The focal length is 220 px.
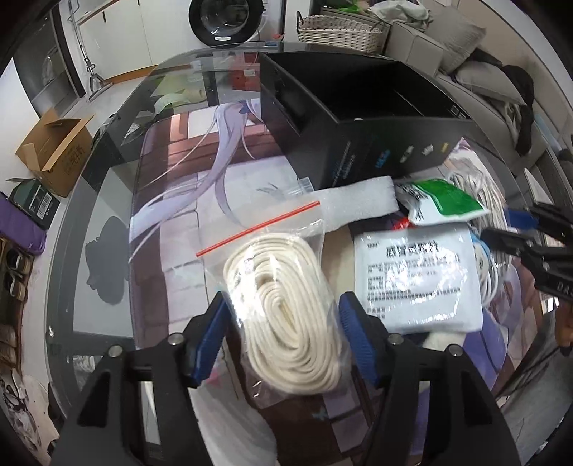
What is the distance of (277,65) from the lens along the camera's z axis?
4.78 inches

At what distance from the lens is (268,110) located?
0.173 m

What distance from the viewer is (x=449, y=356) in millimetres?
57

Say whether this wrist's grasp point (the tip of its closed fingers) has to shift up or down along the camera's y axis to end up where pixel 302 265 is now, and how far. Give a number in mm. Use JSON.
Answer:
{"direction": "up", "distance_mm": 22}

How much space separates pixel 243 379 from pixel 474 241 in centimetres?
16.9

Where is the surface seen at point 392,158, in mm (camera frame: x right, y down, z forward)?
(80, -60, 143)

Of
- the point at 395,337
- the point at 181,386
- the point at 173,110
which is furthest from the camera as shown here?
the point at 173,110

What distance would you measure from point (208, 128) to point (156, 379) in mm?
214

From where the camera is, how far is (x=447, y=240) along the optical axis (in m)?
0.111

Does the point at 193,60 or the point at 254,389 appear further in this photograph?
the point at 193,60

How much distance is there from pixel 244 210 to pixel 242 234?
25mm

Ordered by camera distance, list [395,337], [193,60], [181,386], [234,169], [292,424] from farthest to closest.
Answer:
[193,60] > [234,169] > [292,424] > [395,337] > [181,386]

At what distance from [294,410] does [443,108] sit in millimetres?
284

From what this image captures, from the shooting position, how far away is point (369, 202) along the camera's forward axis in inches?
5.11

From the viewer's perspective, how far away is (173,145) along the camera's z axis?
0.182 metres

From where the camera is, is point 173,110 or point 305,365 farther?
point 173,110

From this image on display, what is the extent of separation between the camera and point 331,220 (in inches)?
5.06

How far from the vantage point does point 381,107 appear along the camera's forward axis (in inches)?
8.67

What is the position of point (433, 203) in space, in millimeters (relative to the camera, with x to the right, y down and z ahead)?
(96, -22, 118)

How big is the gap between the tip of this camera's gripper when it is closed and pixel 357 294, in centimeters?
4.5

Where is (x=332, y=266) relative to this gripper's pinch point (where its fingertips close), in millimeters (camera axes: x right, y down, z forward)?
(31, -17, 11)

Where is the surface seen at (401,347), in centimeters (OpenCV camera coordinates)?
(4.4, 4.1, 6.7)

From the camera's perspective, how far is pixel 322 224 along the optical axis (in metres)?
0.127

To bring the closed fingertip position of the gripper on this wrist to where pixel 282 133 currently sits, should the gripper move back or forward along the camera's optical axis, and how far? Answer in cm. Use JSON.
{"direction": "forward", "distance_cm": 3.3}

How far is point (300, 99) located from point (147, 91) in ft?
1.187

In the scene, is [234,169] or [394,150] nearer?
[394,150]

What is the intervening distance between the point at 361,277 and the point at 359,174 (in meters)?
0.071
